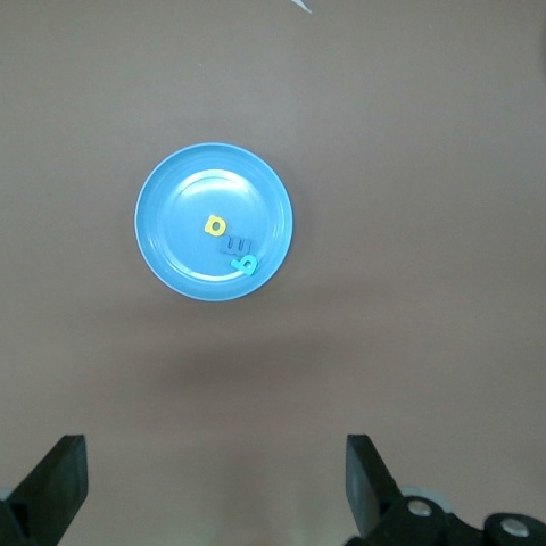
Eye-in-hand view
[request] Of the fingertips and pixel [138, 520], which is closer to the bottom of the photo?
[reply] Pixel [138, 520].
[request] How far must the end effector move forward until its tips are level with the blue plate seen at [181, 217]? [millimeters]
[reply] 415 mm.
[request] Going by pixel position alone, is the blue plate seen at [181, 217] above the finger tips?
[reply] Yes.
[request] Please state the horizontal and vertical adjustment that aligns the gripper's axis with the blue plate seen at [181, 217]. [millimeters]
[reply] 73 mm left, 104 mm up.
